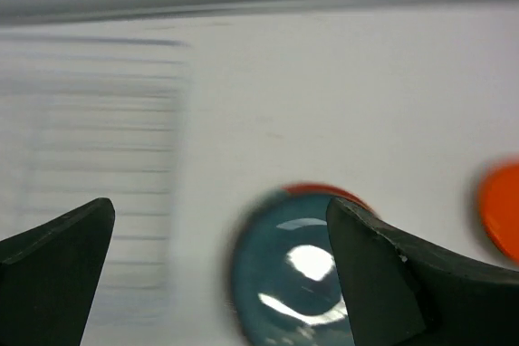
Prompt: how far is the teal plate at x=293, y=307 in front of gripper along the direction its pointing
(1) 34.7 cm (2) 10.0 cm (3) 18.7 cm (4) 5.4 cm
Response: (4)

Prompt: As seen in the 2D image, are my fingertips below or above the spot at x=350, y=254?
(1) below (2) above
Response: (2)

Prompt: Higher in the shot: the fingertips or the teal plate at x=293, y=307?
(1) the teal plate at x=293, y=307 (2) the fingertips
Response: (2)

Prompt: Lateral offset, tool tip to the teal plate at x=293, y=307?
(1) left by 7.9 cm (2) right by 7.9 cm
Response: (2)

